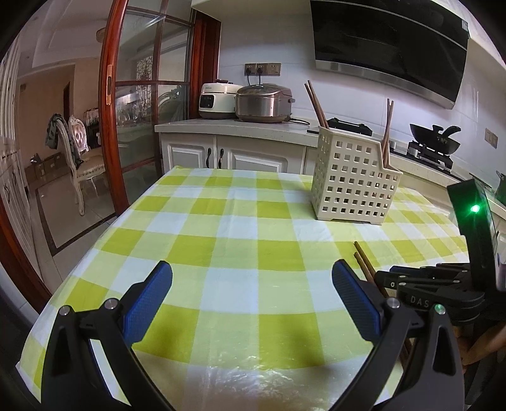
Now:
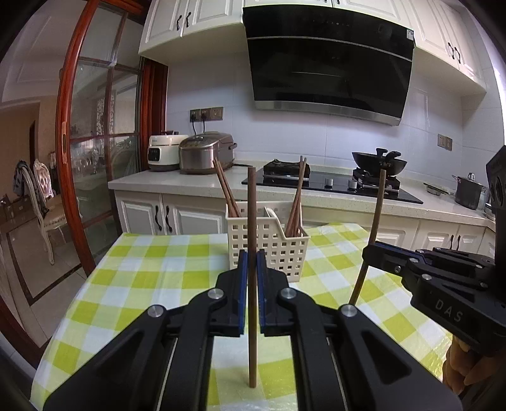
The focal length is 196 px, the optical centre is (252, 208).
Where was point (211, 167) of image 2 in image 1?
[270, 115]
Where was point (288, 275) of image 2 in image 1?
[374, 214]
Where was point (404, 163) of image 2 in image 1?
[457, 144]
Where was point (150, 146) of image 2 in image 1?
[203, 93]
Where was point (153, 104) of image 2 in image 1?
[205, 56]
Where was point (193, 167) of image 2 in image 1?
[251, 113]
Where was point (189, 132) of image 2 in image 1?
[244, 85]
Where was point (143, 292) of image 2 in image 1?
[207, 218]
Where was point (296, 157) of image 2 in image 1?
[353, 120]
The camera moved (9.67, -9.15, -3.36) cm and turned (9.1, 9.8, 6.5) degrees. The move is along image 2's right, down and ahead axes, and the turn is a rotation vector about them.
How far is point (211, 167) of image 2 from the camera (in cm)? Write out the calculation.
Match in image 1: (270, 115)
Lens distortion: too large to triangulate
Depth by eye: about 93.7 cm
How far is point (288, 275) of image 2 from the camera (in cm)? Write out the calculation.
Match in image 1: (374, 214)
Lens distortion: too large to triangulate
Depth by eye: about 36.6 cm
